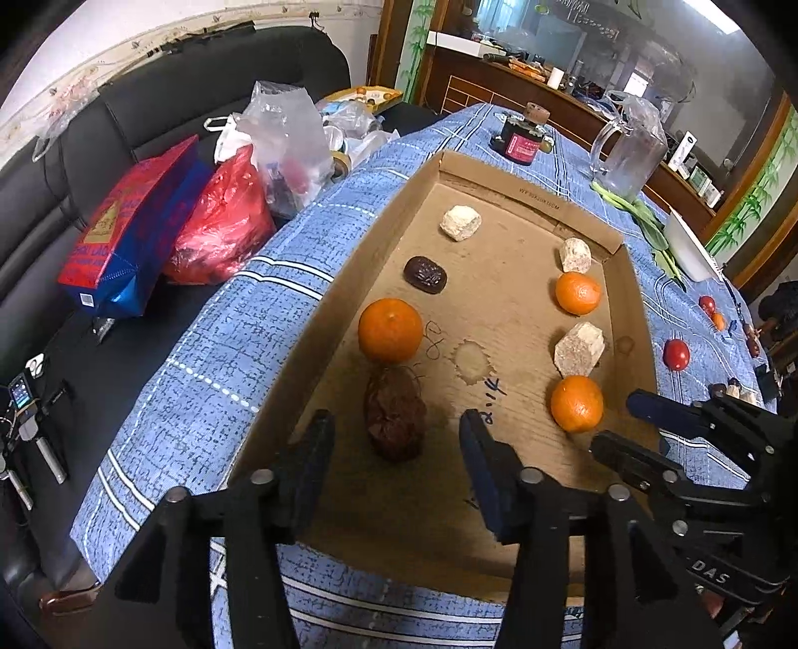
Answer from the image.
Input: would the small date at 425,273 be more than 5 cm across
Output: no
Input: Please, the length of the small date at 425,273 in cm? Tell me briefly.
Output: About 2.8 cm, I think.
Input: Need to know the nearer one: the worktop or the shallow cardboard tray. Tell me briefly.
Output: Closer: the worktop
Input: Range to the large date at 395,418 in cm? Tell me briefly.
Output: Approximately 12.6 cm.
